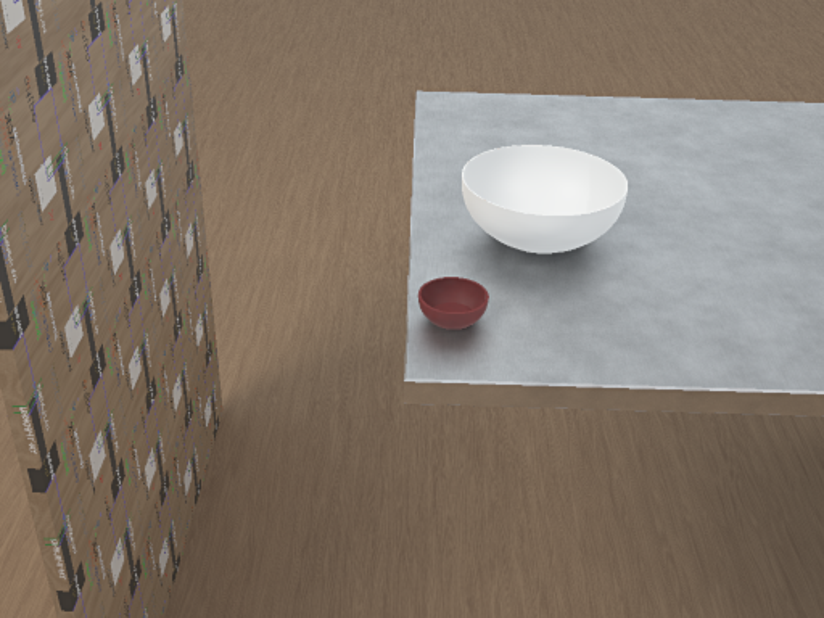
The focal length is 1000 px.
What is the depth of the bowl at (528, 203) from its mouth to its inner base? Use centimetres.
6.9
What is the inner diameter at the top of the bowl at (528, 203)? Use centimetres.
18.6
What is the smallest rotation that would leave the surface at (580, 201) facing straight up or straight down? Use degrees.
44
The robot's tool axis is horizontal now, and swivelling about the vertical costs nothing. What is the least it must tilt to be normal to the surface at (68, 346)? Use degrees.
0
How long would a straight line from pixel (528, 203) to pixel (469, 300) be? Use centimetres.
23.8
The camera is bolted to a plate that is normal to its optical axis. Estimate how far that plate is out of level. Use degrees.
57
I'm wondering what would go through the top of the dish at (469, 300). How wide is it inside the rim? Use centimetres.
6.6
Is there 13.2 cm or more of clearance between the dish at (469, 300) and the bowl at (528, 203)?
no
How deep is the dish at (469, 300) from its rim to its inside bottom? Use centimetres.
2.4
